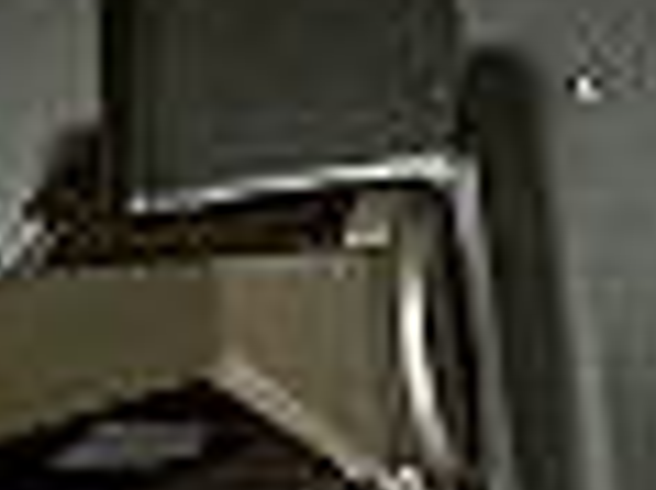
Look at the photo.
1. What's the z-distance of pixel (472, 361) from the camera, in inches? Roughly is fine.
It's 15 inches away.
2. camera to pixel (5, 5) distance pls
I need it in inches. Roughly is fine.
21 inches or so.
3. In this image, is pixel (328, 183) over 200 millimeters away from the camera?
yes
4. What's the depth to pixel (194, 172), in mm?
514 millimeters.
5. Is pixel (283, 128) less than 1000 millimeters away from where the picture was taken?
yes
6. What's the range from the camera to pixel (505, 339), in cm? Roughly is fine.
About 38 centimeters from the camera.
